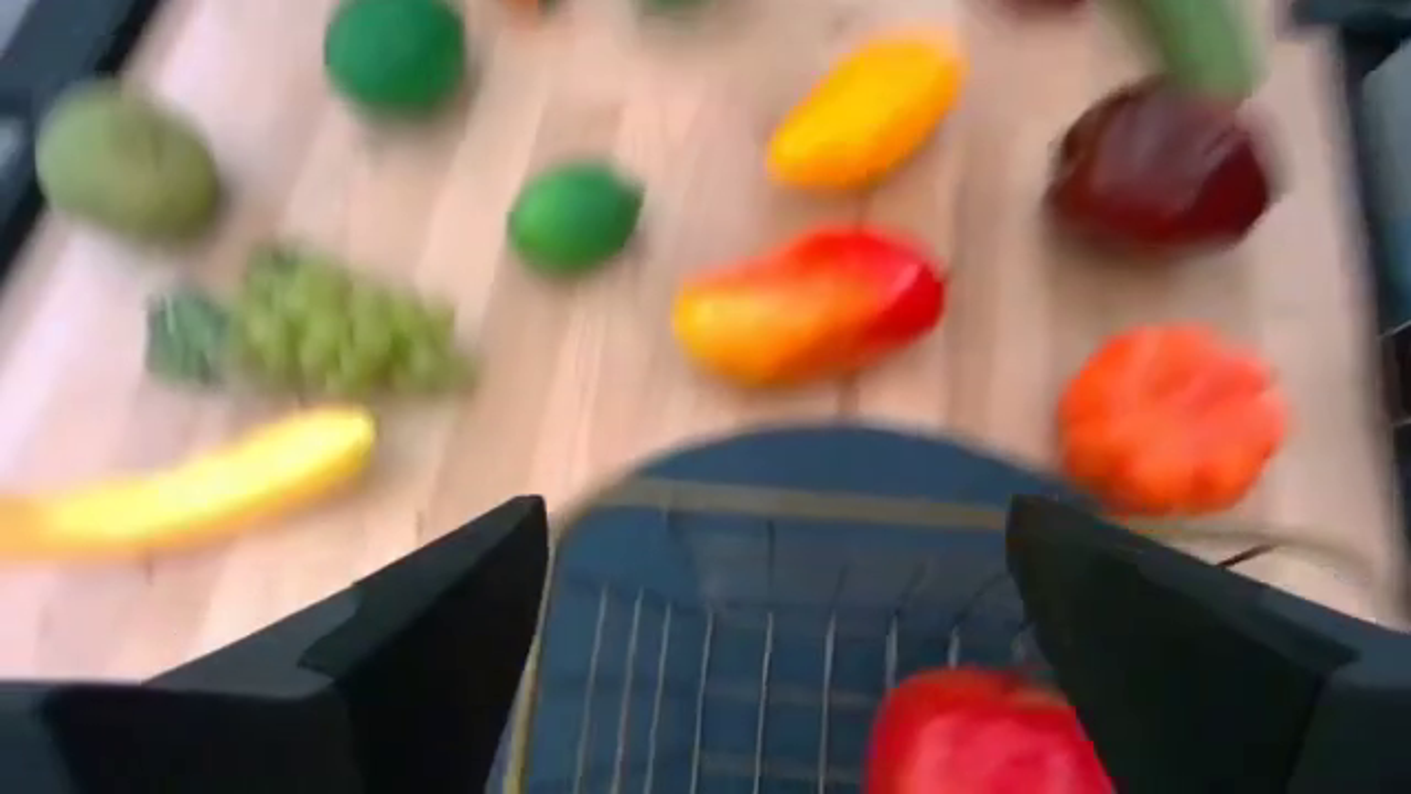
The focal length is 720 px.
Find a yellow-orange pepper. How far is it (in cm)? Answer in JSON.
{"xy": [869, 113], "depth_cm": 33.4}
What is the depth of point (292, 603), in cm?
33.2
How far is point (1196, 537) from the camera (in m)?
0.299
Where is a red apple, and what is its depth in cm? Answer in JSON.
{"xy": [977, 735], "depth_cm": 21.6}
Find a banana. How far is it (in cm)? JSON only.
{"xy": [128, 517], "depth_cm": 32.3}
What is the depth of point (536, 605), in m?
0.099
